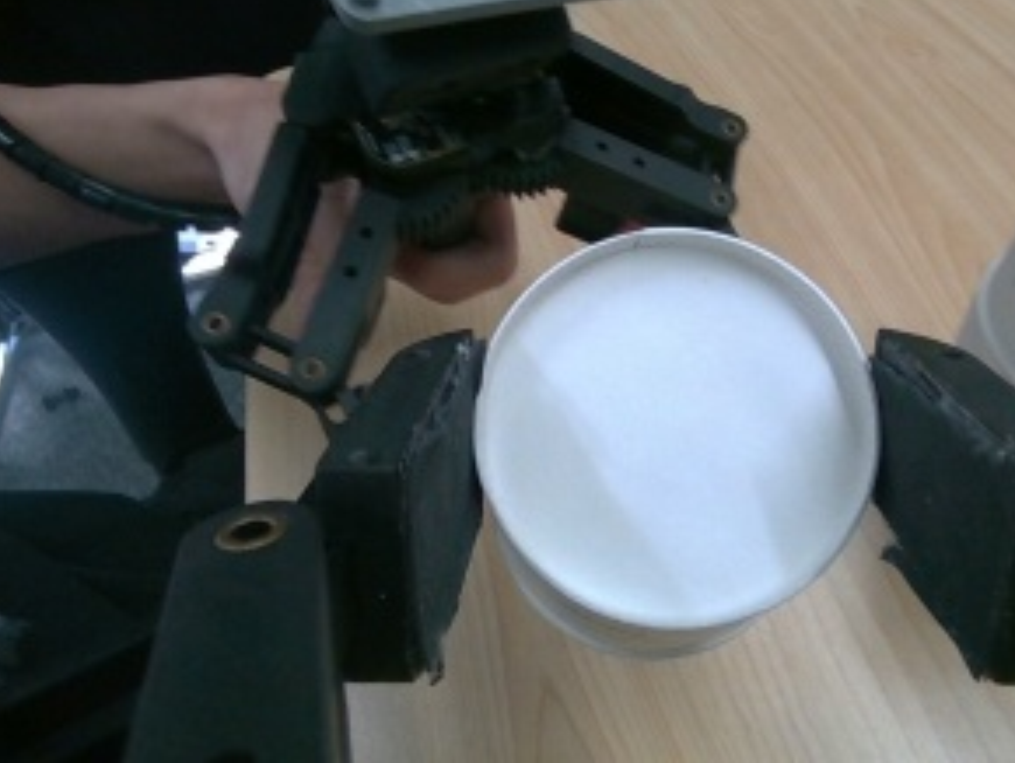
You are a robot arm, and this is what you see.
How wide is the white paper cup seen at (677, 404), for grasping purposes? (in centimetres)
My estimate is 5.0 cm.
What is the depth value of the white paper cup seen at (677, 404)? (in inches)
Around 3.8 in.
